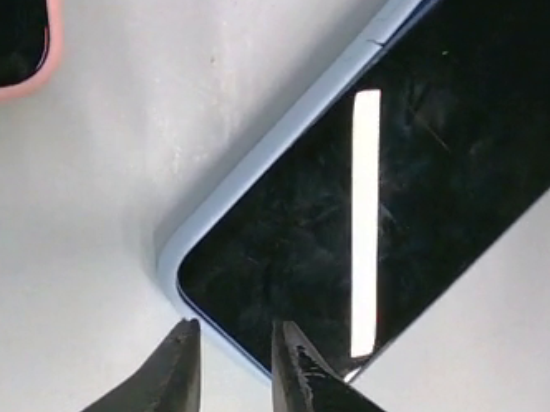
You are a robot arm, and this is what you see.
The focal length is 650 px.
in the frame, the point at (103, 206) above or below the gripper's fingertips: above
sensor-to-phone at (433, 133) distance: 19 cm
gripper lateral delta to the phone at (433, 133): 6 cm to the right
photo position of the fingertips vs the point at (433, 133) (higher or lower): lower
